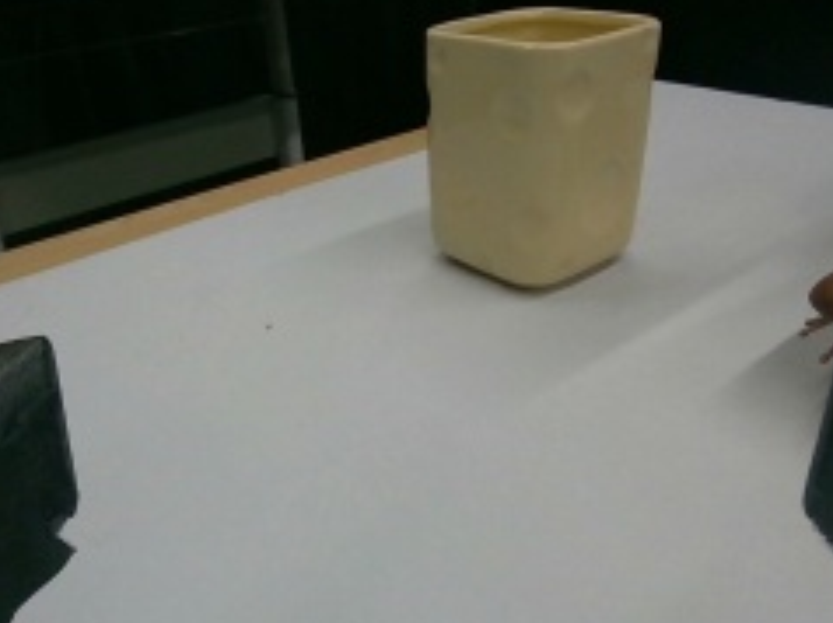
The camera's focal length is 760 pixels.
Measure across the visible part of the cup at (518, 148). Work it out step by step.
Physical size: about 9.9 cm
Edges: (428, 148), (645, 148)
Apparent size = 645 - 428 = 217 px
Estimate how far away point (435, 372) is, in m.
0.311
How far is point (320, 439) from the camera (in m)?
0.278
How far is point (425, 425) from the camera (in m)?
0.283
